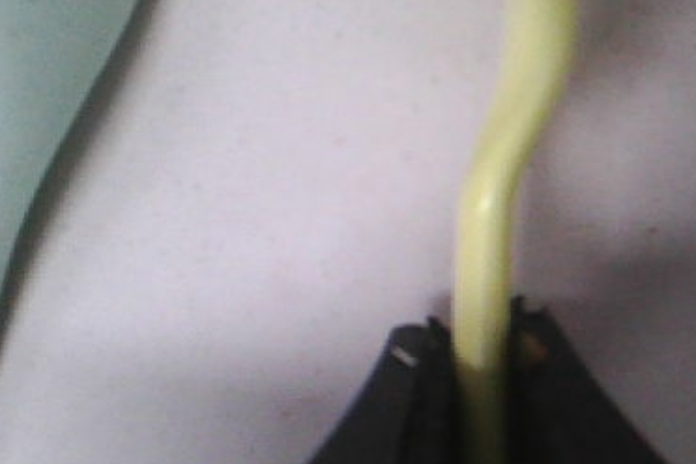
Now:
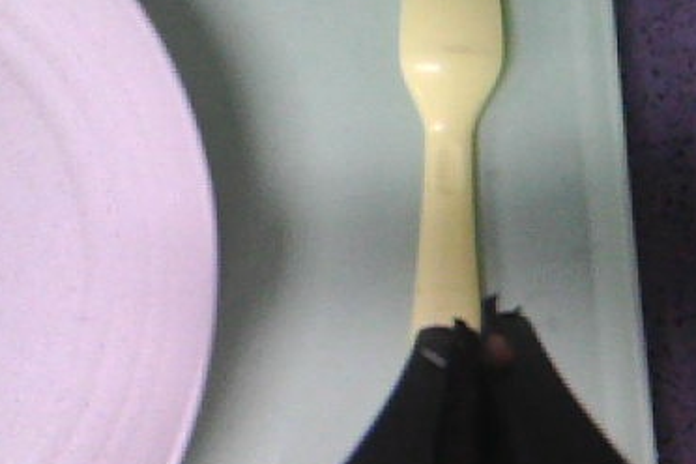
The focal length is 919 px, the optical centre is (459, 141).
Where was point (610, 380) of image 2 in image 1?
out of view
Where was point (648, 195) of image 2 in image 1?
out of view
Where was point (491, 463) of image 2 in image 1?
on the gripper
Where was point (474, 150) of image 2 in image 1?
out of view
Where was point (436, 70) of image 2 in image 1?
out of view
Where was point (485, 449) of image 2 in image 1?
on the gripper
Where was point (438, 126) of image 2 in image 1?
out of view
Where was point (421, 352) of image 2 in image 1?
on the gripper
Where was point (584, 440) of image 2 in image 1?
on the gripper
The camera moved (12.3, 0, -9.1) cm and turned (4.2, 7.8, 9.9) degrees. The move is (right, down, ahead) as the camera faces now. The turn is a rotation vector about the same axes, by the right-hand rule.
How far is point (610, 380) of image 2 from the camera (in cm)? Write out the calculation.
Same point in image 1: out of view, so can't triangulate
Depth by eye ~ 22.3 cm
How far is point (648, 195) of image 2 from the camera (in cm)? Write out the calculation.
Same point in image 1: out of view, so can't triangulate
Depth by eye ~ 23.0 cm
